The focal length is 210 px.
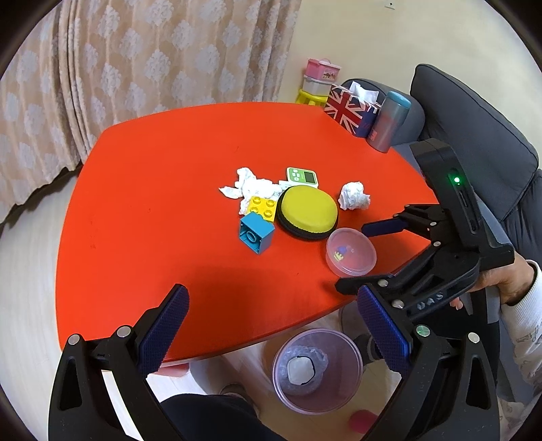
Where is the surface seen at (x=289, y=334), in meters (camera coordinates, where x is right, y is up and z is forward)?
(0.051, -0.337, 0.609)

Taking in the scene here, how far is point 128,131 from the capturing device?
342 millimetres

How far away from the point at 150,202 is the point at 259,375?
1.805 feet

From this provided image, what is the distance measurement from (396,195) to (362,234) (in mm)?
187

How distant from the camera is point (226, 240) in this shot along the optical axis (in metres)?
0.23

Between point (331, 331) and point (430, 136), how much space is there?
101.0cm

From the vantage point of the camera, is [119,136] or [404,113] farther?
[404,113]

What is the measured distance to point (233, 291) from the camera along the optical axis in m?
0.19

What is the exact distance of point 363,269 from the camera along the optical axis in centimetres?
21.0

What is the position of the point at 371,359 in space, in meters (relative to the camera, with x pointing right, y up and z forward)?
(0.284, -0.375, 0.469)

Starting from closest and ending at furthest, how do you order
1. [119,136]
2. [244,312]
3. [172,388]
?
[244,312]
[119,136]
[172,388]

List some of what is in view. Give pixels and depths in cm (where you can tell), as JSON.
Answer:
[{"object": "toy bricks", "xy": [259, 220], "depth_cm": 21.0}, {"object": "bin", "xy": [316, 369], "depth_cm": 49.8}, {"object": "red worktop", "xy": [142, 203], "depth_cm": 23.3}, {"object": "clear lidded tub", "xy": [350, 251]}]

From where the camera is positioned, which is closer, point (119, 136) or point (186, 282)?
point (186, 282)

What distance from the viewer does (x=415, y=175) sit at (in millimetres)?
427

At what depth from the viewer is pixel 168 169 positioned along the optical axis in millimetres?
280

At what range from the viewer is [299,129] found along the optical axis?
433 millimetres

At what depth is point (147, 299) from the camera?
0.17m

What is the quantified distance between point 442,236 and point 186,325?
23.8 centimetres
